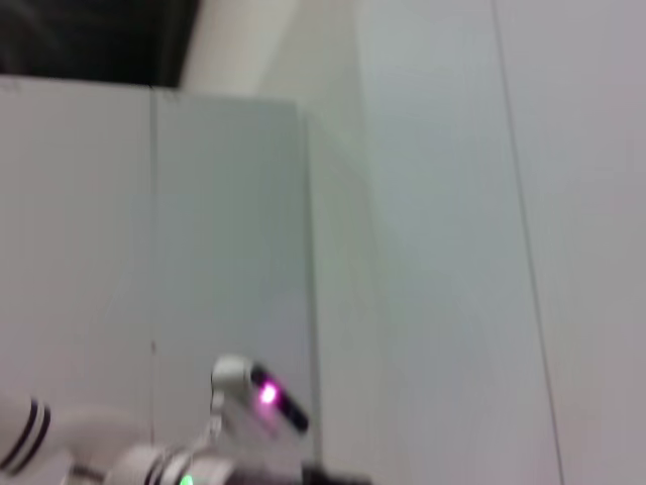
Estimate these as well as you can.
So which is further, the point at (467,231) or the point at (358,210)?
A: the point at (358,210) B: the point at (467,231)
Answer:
A
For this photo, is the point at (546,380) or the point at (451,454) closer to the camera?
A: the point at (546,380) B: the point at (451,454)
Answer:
A
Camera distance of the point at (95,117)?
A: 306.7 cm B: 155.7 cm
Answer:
B
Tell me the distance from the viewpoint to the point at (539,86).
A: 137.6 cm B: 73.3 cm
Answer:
B
